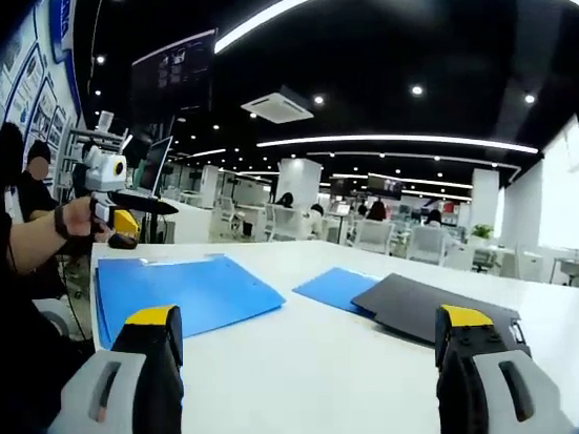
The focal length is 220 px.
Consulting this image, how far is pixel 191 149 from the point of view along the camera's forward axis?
554.5cm

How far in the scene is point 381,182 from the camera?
10.715ft

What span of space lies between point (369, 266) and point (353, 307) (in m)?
0.430

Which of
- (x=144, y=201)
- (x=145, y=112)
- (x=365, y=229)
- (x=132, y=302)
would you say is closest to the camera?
(x=132, y=302)

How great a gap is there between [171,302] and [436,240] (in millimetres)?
2724

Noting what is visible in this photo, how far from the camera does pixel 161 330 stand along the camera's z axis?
0.077m

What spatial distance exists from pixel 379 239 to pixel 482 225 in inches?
77.51

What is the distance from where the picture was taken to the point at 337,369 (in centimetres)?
23.1

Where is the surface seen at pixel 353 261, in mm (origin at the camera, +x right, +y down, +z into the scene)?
(265, 186, 889)

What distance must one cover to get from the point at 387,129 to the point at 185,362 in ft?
15.305

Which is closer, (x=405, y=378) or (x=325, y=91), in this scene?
(x=405, y=378)

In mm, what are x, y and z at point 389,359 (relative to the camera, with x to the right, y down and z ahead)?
(137, 207, 246)

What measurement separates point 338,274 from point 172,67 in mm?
1041

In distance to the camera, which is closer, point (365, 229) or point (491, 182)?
point (365, 229)

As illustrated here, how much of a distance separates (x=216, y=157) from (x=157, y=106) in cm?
511.3

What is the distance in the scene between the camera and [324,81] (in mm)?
2793

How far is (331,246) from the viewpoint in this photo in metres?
1.177

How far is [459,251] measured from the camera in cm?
234.7

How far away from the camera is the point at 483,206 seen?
13.098ft

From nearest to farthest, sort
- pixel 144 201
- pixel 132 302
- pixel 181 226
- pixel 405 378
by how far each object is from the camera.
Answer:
pixel 405 378, pixel 132 302, pixel 144 201, pixel 181 226

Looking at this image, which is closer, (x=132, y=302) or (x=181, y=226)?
(x=132, y=302)

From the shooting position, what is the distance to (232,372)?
0.672 feet

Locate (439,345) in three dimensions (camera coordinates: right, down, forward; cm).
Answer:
(7.0, 6.3, 7.6)
